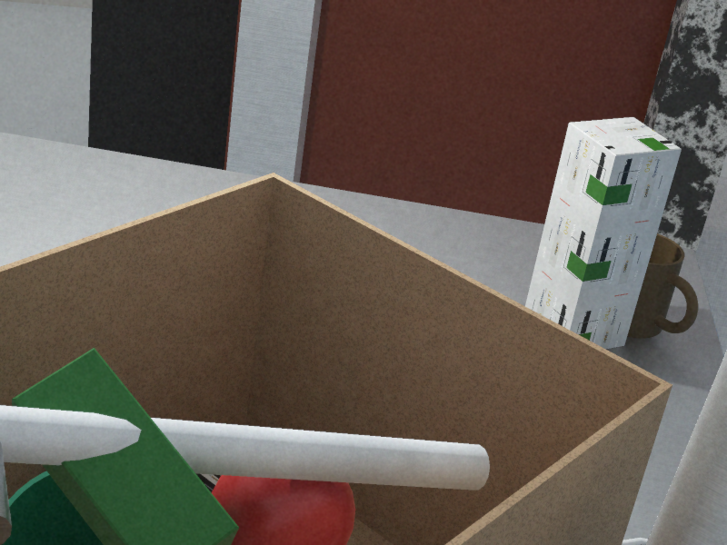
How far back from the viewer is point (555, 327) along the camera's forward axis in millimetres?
694

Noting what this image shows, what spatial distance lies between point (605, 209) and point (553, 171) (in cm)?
120.2

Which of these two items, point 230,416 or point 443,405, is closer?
point 443,405

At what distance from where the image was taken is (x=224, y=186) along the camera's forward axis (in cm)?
127.6

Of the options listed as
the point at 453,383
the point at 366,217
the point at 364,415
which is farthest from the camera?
the point at 366,217

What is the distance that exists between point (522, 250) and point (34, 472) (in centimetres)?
62.6

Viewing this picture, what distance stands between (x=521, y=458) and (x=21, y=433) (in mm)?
317

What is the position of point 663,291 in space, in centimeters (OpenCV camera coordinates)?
(26.8, 1.7, 110.6)

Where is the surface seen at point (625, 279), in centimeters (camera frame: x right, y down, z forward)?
(22.5, 0.6, 106.6)

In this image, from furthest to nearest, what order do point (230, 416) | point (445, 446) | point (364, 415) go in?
point (230, 416)
point (364, 415)
point (445, 446)

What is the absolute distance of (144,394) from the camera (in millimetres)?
804

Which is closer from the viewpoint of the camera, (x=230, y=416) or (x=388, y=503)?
(x=388, y=503)

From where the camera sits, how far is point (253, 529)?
2.042 ft

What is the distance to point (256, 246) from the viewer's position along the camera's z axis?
0.828m

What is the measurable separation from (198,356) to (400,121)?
4.589 ft

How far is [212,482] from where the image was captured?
0.725 metres

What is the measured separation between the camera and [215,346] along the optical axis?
0.841 metres

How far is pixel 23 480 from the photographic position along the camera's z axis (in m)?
0.750

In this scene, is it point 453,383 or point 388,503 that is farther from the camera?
point 388,503

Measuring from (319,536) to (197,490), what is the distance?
91 mm

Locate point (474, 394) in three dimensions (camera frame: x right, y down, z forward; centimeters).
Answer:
(6.7, 7.4, 75.0)

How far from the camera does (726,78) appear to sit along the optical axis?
1984 millimetres

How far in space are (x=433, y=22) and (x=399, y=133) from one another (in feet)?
0.698
